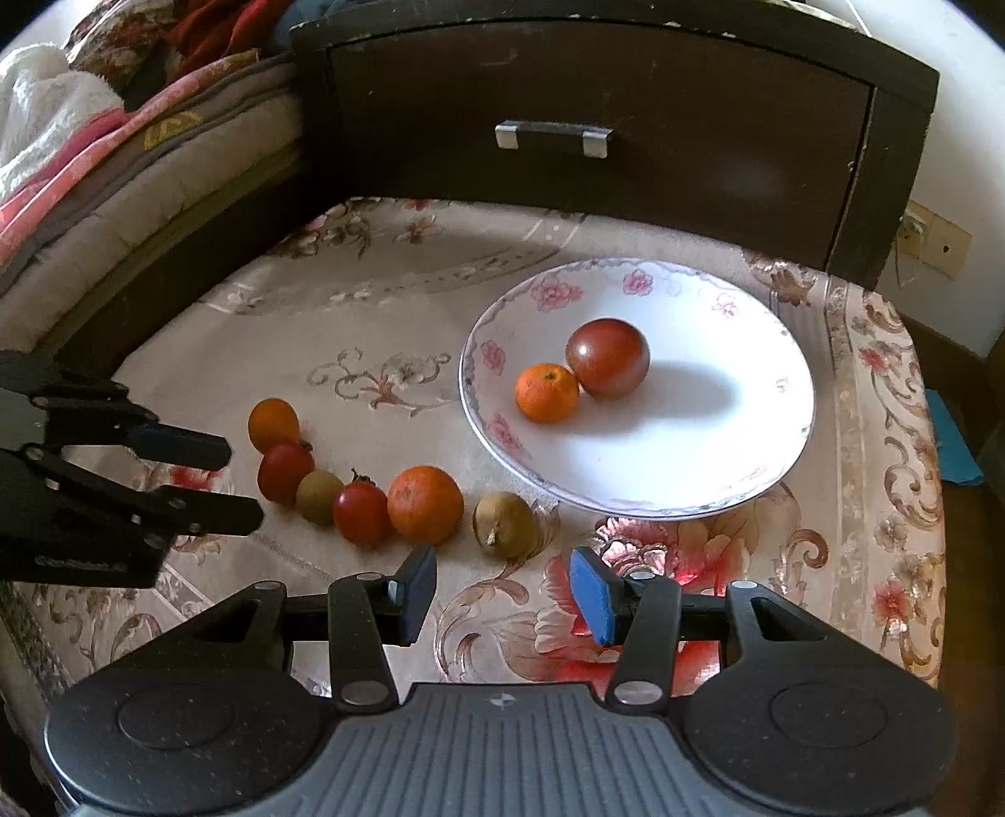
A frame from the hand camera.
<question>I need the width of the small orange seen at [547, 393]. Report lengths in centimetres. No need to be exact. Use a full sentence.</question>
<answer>The span of the small orange seen at [547, 393] from edge to edge is 3 cm.</answer>
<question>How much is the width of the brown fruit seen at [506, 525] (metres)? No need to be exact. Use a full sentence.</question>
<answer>From the image, the width of the brown fruit seen at [506, 525] is estimated at 0.03 m.</answer>
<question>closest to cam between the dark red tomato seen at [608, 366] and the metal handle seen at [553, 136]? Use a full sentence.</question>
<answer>In the depth comparison of the dark red tomato seen at [608, 366] and the metal handle seen at [553, 136], the closer one is the dark red tomato.</answer>
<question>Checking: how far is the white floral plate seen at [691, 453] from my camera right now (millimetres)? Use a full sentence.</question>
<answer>The distance between the lens and the white floral plate seen at [691, 453] is 217 mm.</answer>
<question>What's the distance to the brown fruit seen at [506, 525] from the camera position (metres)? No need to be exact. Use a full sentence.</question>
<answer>The depth of the brown fruit seen at [506, 525] is 0.20 m.</answer>
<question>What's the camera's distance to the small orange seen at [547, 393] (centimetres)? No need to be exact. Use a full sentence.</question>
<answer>The depth of the small orange seen at [547, 393] is 22 cm.</answer>
